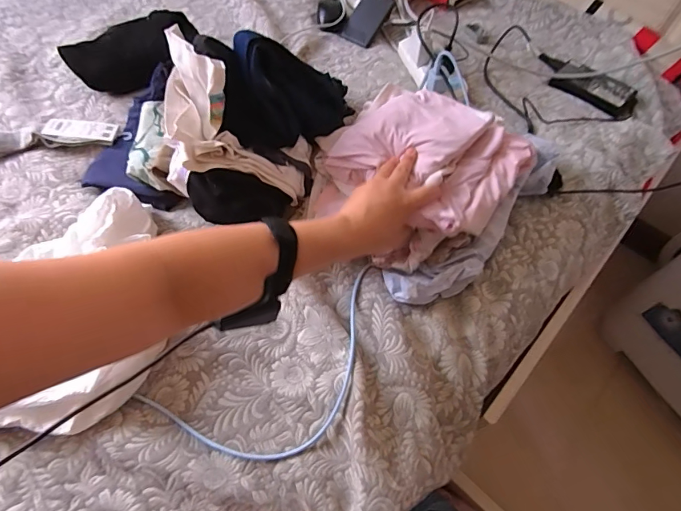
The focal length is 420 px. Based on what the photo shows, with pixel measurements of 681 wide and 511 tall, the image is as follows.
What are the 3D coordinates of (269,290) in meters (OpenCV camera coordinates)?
(-0.067, 0.032, 0.396)

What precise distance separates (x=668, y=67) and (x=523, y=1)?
334 mm

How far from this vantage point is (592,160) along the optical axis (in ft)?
2.286

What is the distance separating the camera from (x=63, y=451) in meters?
0.454

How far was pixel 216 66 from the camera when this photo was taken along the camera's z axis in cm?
46.9

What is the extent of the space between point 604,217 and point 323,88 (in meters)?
0.491

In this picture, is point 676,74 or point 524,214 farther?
point 676,74

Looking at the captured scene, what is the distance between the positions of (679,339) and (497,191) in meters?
0.639

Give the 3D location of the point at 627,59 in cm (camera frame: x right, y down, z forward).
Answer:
(58.6, -40.1, 85.9)

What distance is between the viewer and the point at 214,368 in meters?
0.514

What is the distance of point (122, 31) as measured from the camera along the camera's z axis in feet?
2.543

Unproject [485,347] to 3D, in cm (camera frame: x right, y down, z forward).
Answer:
(18.1, 11.4, 52.5)

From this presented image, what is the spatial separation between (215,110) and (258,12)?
52.2 cm

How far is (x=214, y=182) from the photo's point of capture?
0.513 m

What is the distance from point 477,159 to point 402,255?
163mm

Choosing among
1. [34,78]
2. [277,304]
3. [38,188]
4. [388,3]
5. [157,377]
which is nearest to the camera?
[277,304]

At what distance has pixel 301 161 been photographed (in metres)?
0.605

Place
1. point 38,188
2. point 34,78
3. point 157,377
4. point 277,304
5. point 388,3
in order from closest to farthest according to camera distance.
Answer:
point 277,304
point 157,377
point 38,188
point 34,78
point 388,3

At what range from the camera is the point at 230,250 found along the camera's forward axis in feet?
1.128

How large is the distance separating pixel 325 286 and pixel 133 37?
1.918ft

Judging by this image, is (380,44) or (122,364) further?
(380,44)

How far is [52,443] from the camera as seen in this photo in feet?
1.495

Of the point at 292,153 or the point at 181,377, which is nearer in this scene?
the point at 181,377
